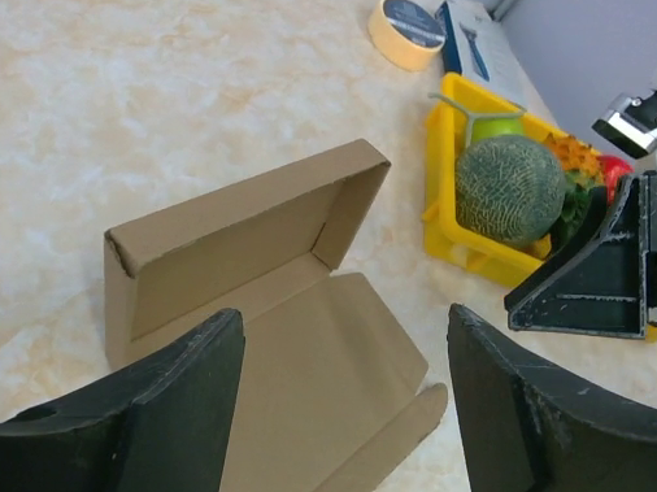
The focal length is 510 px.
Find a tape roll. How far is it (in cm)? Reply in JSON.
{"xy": [407, 35], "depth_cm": 65.1}
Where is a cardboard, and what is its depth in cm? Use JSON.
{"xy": [331, 412], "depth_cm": 40.2}
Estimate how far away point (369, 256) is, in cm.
49.7
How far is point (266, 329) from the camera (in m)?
0.41
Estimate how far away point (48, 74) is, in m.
0.43
